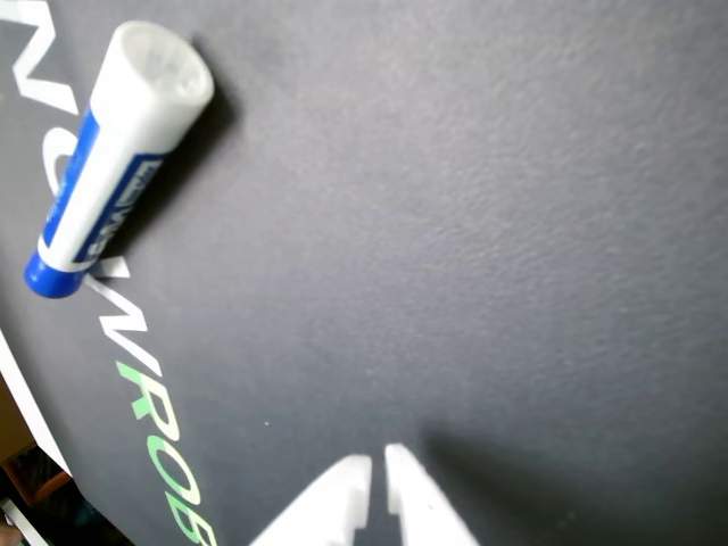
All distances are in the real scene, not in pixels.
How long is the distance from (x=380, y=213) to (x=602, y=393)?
1.89 inches

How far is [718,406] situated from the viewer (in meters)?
0.056

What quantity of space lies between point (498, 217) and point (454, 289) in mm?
15

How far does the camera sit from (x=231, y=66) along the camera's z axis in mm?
80

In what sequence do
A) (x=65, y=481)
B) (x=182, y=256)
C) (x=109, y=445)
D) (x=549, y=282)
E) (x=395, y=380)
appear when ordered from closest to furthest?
(x=549, y=282) → (x=395, y=380) → (x=182, y=256) → (x=109, y=445) → (x=65, y=481)

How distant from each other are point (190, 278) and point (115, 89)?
5.6 cm

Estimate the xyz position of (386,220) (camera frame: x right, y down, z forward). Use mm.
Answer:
(5, -11, 74)

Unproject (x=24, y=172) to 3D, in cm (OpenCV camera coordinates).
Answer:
(-13.1, -4.1, 15.2)

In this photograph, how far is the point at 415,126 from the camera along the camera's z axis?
0.064 meters

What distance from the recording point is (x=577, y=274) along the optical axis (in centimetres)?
6.0

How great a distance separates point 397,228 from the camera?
7.3 centimetres

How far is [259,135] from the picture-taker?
0.082m

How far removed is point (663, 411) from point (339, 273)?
6.1 centimetres

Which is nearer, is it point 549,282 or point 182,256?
point 549,282

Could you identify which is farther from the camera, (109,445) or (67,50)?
(109,445)

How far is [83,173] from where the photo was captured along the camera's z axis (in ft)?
0.301

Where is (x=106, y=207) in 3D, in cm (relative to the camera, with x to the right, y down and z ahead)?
(-6.5, -1.8, 10.1)

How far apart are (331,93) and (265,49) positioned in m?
0.017

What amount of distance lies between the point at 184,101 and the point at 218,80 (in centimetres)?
1.0

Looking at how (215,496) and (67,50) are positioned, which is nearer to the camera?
(67,50)

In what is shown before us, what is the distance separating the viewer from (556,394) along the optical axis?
69mm

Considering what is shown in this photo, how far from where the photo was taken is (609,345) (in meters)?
0.061

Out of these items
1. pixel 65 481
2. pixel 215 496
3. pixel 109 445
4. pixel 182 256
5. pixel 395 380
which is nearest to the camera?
pixel 395 380
